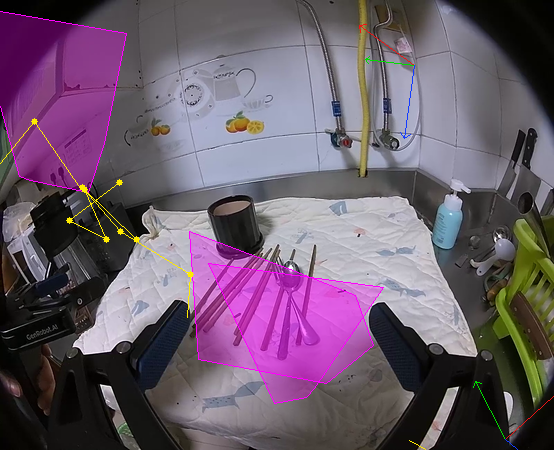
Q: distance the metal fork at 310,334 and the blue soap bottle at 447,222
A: 386 mm.
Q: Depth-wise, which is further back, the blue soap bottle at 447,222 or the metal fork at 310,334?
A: The blue soap bottle.
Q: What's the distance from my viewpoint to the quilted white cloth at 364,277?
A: 364 mm.
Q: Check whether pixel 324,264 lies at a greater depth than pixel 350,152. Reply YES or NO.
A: NO.
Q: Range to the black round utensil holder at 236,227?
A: 427 mm.
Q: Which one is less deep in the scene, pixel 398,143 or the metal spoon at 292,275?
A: The metal spoon at 292,275.
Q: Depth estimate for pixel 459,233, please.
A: 399 mm.
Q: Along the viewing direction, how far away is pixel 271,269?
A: 418 mm.
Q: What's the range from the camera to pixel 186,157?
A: 529 mm.
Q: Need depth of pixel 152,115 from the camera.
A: 448 mm.
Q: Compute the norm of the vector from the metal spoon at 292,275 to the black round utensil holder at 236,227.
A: 154 mm.
